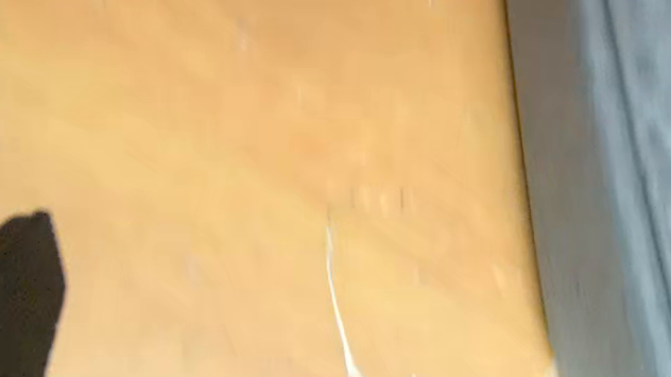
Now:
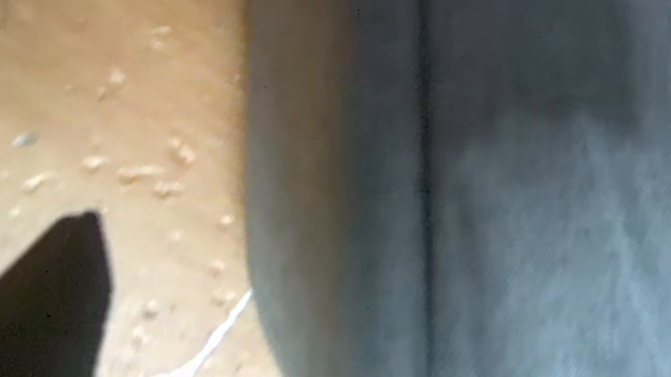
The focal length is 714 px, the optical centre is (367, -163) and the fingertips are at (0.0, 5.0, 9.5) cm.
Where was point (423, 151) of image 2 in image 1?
[648, 217]
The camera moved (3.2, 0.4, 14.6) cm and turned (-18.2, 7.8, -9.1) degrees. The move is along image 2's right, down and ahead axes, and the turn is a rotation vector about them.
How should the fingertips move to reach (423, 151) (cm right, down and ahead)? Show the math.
Same point in image 1: (648, 217)
Lens distortion: small, but non-square pixels can throw off triangulation
Depth by eye ≈ 10.5 cm
Right of the camera ≈ 0.8 cm
Down from the camera ≈ 4.3 cm
Offset = (right, down, depth) - fingertips = (0.8, 4.3, 10.5) - (0.0, 5.0, 9.5) = (0.8, -0.7, 1.0) cm
Is that point where the fingertips would close? maybe
